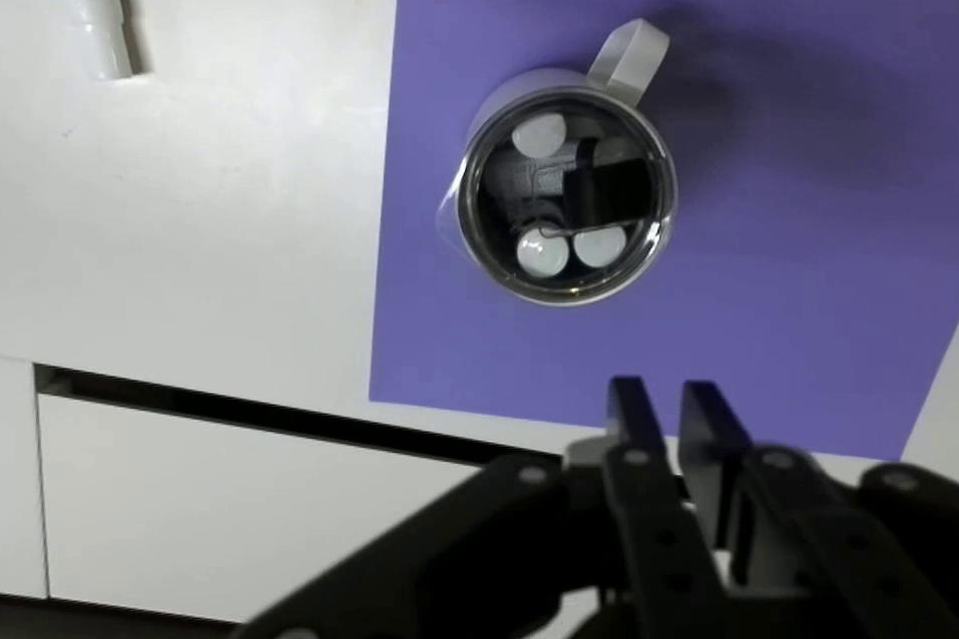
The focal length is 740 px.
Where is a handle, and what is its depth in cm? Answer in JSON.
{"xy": [631, 60], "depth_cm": 27.8}
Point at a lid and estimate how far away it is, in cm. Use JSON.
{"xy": [531, 188], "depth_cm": 29.3}
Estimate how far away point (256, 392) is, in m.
0.423
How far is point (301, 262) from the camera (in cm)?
39.2
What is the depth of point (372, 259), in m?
0.393
